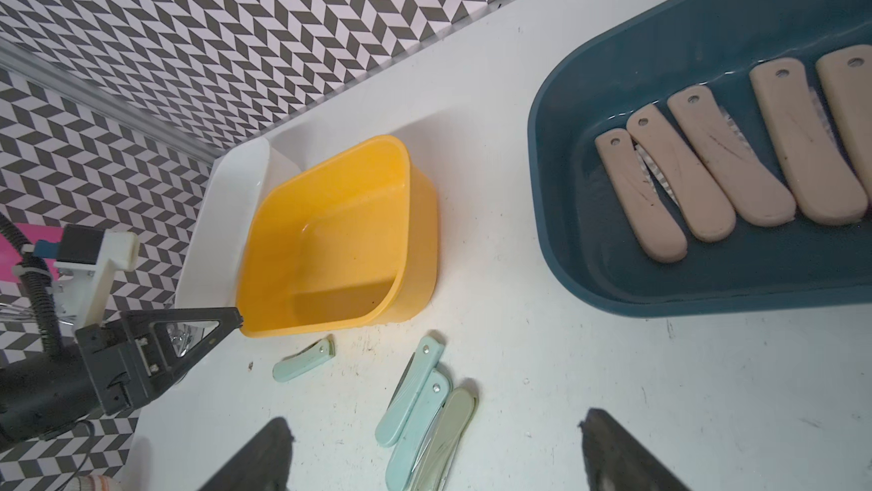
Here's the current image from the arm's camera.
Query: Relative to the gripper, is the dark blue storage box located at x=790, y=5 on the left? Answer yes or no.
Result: No.
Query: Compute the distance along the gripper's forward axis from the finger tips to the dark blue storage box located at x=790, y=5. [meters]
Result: 0.165 meters forward.
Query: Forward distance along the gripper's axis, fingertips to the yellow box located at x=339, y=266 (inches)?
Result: Close to 11.0 inches.
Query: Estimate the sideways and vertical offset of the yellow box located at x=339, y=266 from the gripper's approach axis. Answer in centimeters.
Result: Go 7.9 centimeters left and 12.0 centimeters down.
